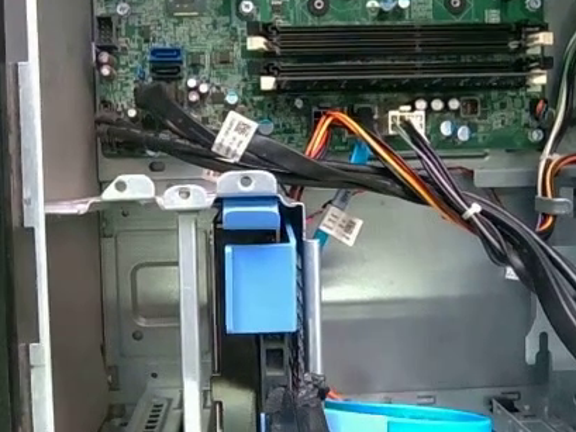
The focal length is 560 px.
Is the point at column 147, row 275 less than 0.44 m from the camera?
Yes.
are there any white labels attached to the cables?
Yes, there are white labels.
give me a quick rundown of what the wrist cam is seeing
It's the inside of an open computer case, with a green circuit board across the top and bundles of black and multicoloured cables running over to the right. A metal bracket with blue plastic parts sits left of centre. Part of a bright blue curved object shows at the bottom edge.
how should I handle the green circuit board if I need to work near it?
Ground yourself first and avoid touching or pressing on the components.
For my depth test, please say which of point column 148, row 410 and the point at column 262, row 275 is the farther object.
Point column 148, row 410.
